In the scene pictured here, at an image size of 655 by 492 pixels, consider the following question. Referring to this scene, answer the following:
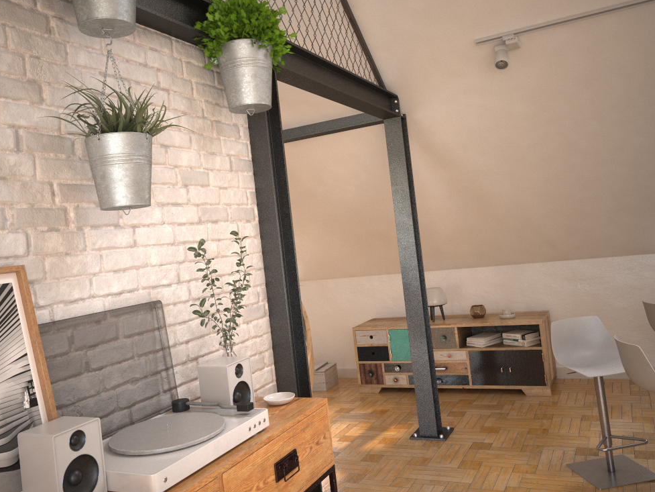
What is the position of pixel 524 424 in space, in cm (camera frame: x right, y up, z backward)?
(145, -131, -444)

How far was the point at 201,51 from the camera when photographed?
7.84ft

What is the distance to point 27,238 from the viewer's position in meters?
1.61

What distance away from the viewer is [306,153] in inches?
197

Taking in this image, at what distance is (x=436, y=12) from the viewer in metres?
3.71

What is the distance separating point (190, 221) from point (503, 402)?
370 cm

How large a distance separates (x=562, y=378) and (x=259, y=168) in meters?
4.12

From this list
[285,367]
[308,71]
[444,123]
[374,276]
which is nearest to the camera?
[285,367]

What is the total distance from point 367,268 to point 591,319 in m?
2.84

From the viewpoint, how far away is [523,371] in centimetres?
514

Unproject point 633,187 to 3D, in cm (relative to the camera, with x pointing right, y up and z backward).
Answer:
(236, 45, -459)

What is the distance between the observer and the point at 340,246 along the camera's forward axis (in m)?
6.01

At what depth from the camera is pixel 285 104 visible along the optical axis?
15.0 ft

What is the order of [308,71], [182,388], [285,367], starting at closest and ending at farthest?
[182,388] < [285,367] < [308,71]

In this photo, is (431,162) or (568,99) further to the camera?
(431,162)

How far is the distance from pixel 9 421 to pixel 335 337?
525cm

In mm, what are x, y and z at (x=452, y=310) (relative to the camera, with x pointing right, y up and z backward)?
(1254, -642, -5977)

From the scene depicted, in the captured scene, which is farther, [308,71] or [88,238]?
[308,71]

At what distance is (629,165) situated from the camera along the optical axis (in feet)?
14.5

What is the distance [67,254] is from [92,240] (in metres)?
0.10

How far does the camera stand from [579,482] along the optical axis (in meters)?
3.40

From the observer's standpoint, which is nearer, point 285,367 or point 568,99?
point 285,367

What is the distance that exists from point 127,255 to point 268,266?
815 millimetres
